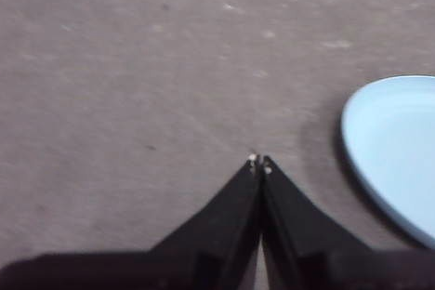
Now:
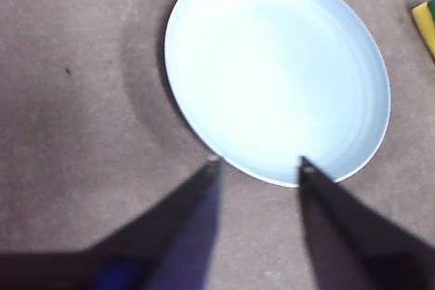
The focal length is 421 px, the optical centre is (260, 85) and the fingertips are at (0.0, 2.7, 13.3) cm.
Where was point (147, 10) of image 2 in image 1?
[323, 114]
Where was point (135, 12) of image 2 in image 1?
[313, 115]
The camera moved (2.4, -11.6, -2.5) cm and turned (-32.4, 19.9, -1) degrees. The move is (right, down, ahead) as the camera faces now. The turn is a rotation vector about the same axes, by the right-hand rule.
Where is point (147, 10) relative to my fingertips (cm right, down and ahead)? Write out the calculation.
Match in image 1: (323, 114)
Lens distortion: small
Without the rotation = (323, 114) rotated by (32.4, -19.9, 1) degrees = (171, -147)
Disparity in y = -147 - 10 = -157 px
Pixels from centre = -147 - 85 = -232 px
Depth = (focal length * move down - pixels from centre * move ahead) / disparity = (421 * (-11.6) - (-232) * (-2.5)) / (-157) = (-4883.6 - 580) / (-157) = -5463.6 / (-157) = 34.8 cm
Right of the camera = (x - centre x) * depth / focal length = (147 - 260) * 34.8 / 421 = -9.3 cm
Down from the camera = (y - centre y) * depth / focal length = (10 - 85) * 34.8 / 421 = -6.2 cm
From the fingertips = (right, down, depth) - fingertips = (-9.3, -6.2, 34.8) - (0.0, 2.7, 13.3) = (-9.3, -8.9, 21.5) cm
Between the fingers? no
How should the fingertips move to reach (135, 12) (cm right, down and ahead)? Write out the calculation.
Match in image 1: (313, 115)
Lens distortion: small
Without the rotation = (313, 115) rotated by (32.4, -19.9, 1) degrees = (159, -147)
Disparity in y = -147 - 12 = -159 px
Pixels from centre = -147 - 85 = -232 px
Depth = (focal length * move down - pixels from centre * move ahead) / disparity = (421 * (-11.6) - (-232) * (-2.5)) / (-159) = (-4883.6 - 580) / (-159) = -5463.6 / (-159) = 34.4 cm
Right of the camera = (x - centre x) * depth / focal length = (135 - 260) * 34.4 / 421 = -10.2 cm
Down from the camera = (y - centre y) * depth / focal length = (12 - 85) * 34.4 / 421 = -6.0 cm
From the fingertips = (right, down, depth) - fingertips = (-10.2, -6.0, 34.4) - (0.0, 2.7, 13.3) = (-10.2, -8.7, 21.1) cm
Between the fingers? no
